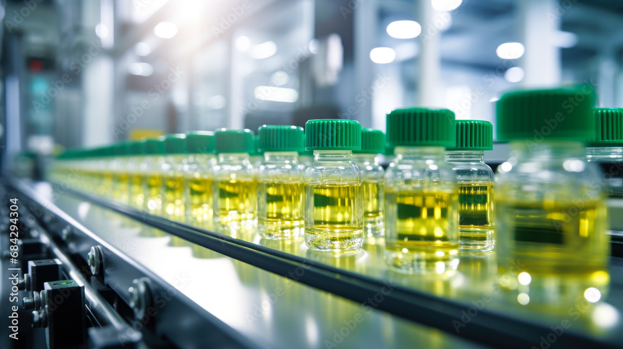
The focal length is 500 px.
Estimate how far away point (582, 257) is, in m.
0.118
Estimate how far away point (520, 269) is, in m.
0.123
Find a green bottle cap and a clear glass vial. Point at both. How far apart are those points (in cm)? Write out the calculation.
Green bottle cap: pixel (547, 114), depth ≈ 11.7 cm
Clear glass vial: pixel (549, 201), depth ≈ 12.2 cm
Difference across the image ≈ 2.1 cm
Depth difference = 12.2 - 11.7 = 0.5 cm
Straight-line distance = √(difference across the image² + depth difference²) = √(2.1² + 0.5²) = 2.2 cm
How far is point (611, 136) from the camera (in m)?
0.164
